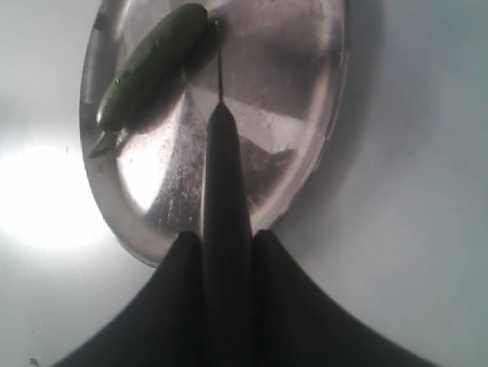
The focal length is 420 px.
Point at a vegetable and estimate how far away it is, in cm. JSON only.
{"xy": [149, 64], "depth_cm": 30.3}
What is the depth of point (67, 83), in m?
0.474
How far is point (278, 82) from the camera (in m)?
0.251
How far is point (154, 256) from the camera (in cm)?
30.6
